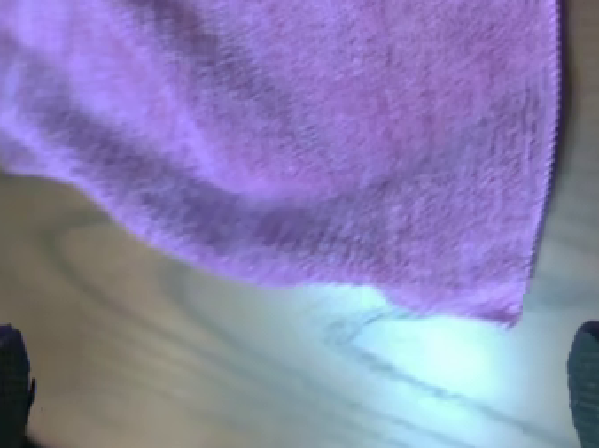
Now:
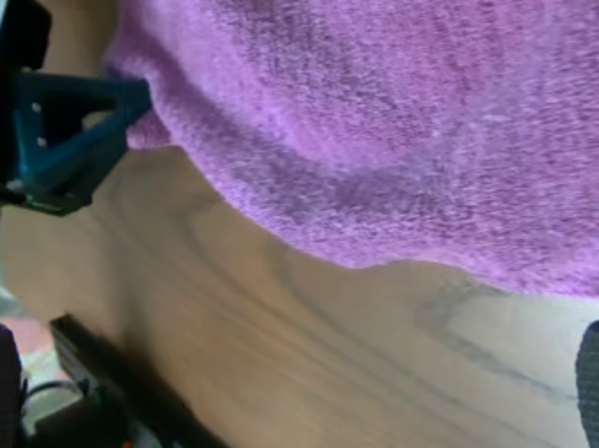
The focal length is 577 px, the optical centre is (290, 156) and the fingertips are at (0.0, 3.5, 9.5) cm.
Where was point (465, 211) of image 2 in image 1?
[403, 260]
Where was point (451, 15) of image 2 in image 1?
[394, 95]
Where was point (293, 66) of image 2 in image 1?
[232, 112]
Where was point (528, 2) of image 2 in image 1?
[464, 101]
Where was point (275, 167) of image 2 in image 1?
[189, 196]
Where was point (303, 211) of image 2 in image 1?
[226, 242]
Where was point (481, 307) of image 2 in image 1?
[386, 327]
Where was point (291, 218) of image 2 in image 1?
[213, 248]
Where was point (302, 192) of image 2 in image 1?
[221, 222]
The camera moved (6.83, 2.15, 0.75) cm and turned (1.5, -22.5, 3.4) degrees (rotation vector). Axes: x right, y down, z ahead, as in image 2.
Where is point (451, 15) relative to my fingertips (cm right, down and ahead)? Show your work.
In image 1: (394, 95)
Lens distortion: small
Corrected for the turn = (394, 95) rotated by (-1.5, 22.5, -3.4) degrees = (655, 87)
Parallax in x = 655 - 451 = 204 px
Pixels from centre = 655 - 290 = 365 px
Depth = (focal length · move right - pixels from centre · move ahead) / parallax = (577 · 6.83 - 365 · 0.75) / 204 = (3940.91 - 273.75) / 204 = 3667.16 / 204 = 18.0 cm
Right of the camera = (x - centre x) · depth / focal length = (451 - 290) · 18.0 / 577 = 5.0 cm
Down from the camera = (y - centre y) · depth / focal length = (15 - 156) · 18.0 / 577 = -4.4 cm
From the fingertips = (right, down, depth) - fingertips = (5.0, -4.4, 18.0) - (0.0, 3.5, 9.5) = (5.0, -7.9, 8.5) cm
Would the fingertips close on that exact spot? no
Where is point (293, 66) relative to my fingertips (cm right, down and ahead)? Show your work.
In image 1: (232, 112)
Lens distortion: small
Corrected for the turn = (232, 112) rotated by (-1.5, 22.5, -3.4) degrees = (461, 123)
Parallax in x = 461 - 293 = 168 px
Pixels from centre = 461 - 290 = 171 px
Depth = (focal length · move right - pixels from centre · move ahead) / parallax = (577 · 6.83 - 171 · 0.75) / 168 = (3940.91 - 128.25) / 168 = 3812.66 / 168 = 22.7 cm
Right of the camera = (x - centre x) · depth / focal length = (293 - 290) · 22.7 / 577 = 0.1 cm
Down from the camera = (y - centre y) · depth / focal length = (66 - 156) · 22.7 / 577 = -3.5 cm
From the fingertips = (right, down, depth) - fingertips = (0.1, -3.5, 22.7) - (0.0, 3.5, 9.5) = (0.1, -7.0, 13.2) cm
Would the fingertips close on that exact spot? no
